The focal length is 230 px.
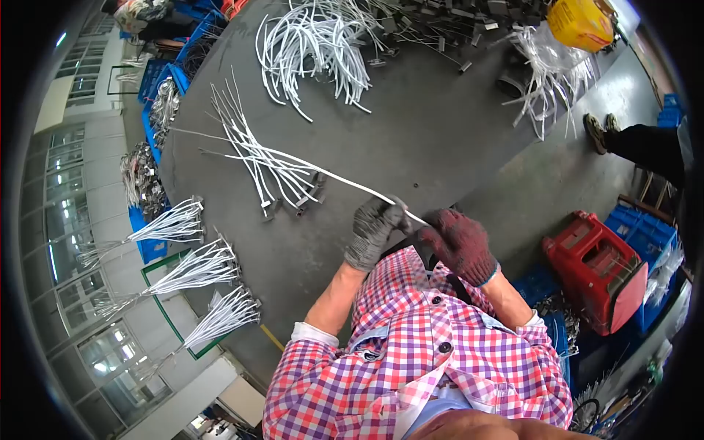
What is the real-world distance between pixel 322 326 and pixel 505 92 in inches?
22.96

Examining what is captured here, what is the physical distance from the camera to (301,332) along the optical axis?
1.148ft

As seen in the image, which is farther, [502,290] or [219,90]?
[219,90]

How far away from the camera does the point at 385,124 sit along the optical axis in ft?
1.490

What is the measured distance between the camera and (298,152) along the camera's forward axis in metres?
0.543

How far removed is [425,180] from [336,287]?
0.923ft

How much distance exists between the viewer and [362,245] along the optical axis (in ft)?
1.101

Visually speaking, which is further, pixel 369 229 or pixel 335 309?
pixel 335 309

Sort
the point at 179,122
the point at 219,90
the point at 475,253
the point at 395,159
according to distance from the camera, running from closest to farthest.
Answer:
the point at 475,253 < the point at 395,159 < the point at 219,90 < the point at 179,122

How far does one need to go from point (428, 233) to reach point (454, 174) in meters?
0.197

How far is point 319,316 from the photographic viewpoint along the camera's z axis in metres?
0.357

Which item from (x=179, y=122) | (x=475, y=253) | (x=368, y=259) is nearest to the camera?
(x=475, y=253)

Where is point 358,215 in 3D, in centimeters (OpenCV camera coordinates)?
(0.5, -0.4, 34.9)

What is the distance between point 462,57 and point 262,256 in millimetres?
756

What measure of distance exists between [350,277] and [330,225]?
0.226 m

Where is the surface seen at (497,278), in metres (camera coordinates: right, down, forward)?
(0.218, 0.093, 0.288)

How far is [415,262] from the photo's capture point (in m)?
0.458

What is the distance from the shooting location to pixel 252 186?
1.972 feet

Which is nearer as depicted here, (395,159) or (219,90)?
(395,159)

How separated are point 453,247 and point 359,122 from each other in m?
0.337

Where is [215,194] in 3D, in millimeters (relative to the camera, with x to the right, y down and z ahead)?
(-492, -81, 679)

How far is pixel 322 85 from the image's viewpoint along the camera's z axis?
1.540ft

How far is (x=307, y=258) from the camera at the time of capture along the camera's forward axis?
23.97 inches
